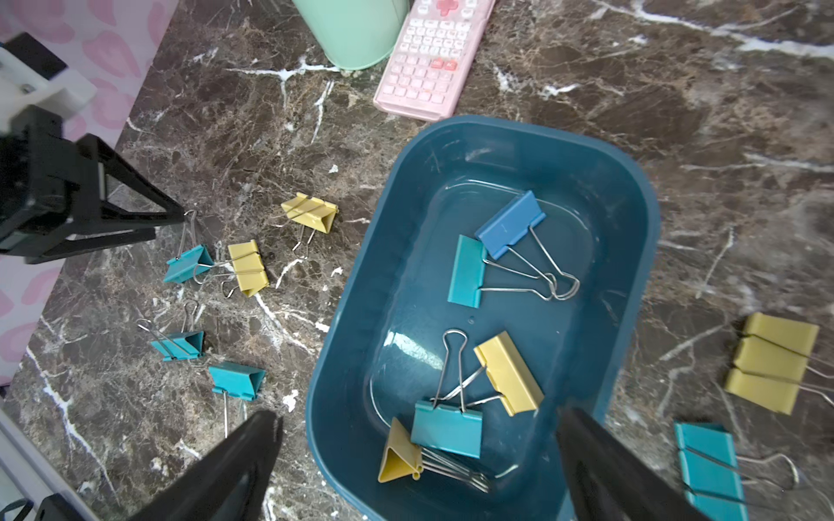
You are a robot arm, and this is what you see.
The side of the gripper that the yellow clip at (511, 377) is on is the right.
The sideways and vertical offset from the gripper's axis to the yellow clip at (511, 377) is 7 centimeters right and 7 centimeters down.
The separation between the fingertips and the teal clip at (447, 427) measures 14 centimeters.
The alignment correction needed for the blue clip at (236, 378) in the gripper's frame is 17 centimeters left and 13 centimeters down.
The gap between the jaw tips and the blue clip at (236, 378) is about 26 centimeters.
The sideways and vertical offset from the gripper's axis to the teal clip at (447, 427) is 2 centimeters right and 11 centimeters down.
